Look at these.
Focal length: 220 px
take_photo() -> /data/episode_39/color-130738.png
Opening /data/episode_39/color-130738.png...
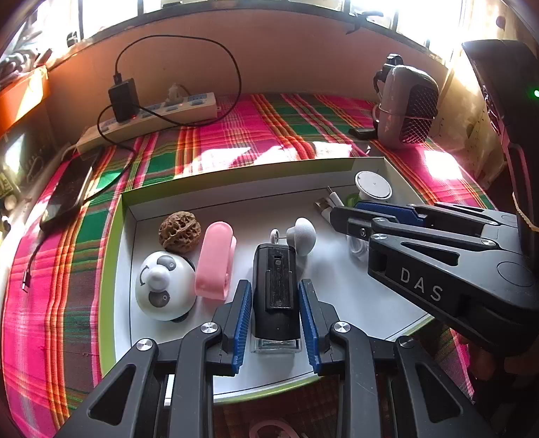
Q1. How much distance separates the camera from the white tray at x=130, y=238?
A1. roughly 14.7 cm

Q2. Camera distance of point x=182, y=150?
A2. roughly 24.1 cm

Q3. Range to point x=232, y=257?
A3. roughly 13.5 cm

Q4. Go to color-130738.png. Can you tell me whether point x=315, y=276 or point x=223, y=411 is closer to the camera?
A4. point x=223, y=411

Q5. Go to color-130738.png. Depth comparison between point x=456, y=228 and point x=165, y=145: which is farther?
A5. point x=165, y=145

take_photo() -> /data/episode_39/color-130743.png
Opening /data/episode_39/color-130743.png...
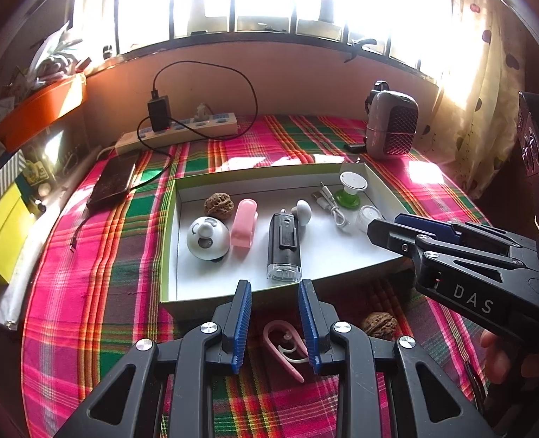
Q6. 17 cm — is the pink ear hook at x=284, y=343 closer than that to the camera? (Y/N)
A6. Y

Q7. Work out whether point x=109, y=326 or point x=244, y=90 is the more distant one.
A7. point x=244, y=90

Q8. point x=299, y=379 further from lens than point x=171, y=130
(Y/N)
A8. N

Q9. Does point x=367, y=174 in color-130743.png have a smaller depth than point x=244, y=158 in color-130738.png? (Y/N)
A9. N

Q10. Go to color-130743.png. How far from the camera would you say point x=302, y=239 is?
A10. roughly 21.5 cm

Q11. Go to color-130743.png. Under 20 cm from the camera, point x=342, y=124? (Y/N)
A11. N

